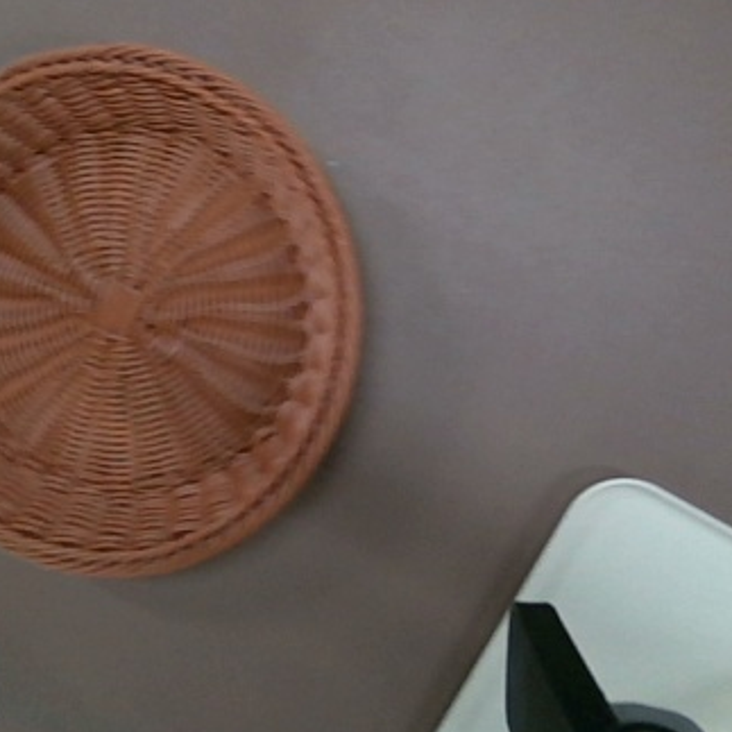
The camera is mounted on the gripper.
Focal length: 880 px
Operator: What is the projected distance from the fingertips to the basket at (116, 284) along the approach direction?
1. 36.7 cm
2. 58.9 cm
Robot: 1. 36.7 cm
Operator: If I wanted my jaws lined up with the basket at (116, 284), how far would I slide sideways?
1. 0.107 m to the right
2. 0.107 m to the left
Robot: 2. 0.107 m to the left
